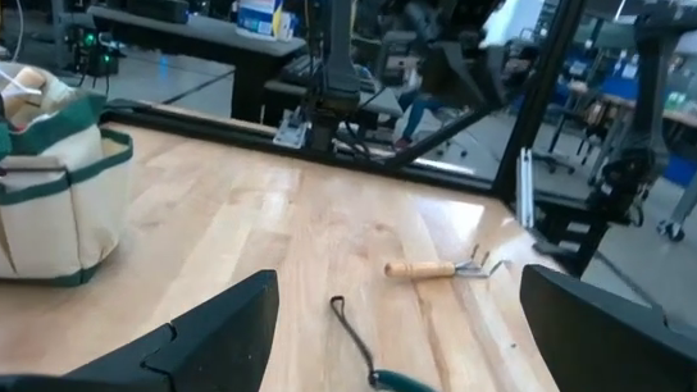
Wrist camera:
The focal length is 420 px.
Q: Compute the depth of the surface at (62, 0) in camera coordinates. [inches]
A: 148.7 inches
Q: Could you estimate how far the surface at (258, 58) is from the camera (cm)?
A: 103.2 centimeters
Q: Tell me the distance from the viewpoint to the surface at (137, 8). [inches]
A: 41.3 inches
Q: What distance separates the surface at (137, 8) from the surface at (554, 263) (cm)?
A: 109.6 centimeters
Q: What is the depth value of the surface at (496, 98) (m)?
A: 0.406 meters
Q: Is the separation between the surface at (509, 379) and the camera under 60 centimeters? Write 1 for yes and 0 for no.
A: 1
